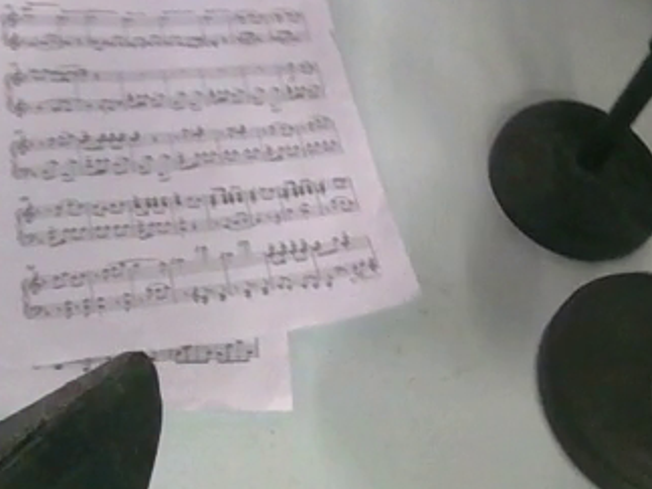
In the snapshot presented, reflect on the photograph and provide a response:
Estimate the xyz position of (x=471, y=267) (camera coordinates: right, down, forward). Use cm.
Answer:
(8.3, 1.3, 48.1)

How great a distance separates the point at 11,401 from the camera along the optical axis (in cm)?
39.8

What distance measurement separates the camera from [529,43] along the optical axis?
584mm

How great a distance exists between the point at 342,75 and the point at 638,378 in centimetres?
26.9

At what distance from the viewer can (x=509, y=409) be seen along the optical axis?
440 mm

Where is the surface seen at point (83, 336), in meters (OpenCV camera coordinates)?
(-0.113, 0.044, 0.421)

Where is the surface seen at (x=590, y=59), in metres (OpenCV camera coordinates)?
(0.183, -0.127, 0.587)

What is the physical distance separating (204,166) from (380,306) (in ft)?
0.413

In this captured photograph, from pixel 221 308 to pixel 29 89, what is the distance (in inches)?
6.51

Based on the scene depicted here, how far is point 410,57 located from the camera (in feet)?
1.825

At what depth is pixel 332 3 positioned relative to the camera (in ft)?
1.864

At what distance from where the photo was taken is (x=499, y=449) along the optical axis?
42.7 cm

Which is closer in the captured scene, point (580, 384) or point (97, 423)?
point (97, 423)

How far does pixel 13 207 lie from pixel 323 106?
181 millimetres

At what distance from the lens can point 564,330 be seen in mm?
364

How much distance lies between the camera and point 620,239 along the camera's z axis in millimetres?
494

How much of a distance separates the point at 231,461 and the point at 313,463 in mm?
39

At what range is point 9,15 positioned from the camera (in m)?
0.512

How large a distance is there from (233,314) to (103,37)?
0.626ft
